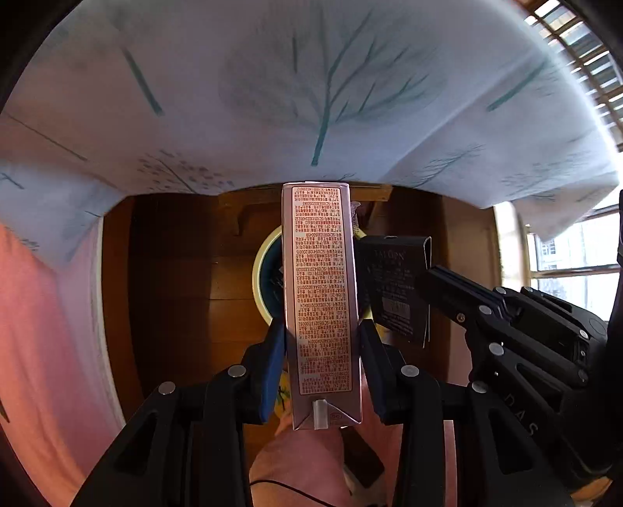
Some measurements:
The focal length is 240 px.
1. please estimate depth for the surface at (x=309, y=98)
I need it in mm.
Around 81 mm.
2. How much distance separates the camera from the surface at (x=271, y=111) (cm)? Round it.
9 cm.
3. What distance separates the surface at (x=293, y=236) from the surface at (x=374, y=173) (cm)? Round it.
I get 8 cm.
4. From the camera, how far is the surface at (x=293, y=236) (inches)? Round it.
Estimated at 5 in.
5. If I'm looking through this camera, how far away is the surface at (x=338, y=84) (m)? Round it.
It's roughly 0.07 m from the lens.
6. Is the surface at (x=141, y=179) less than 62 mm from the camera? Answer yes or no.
no
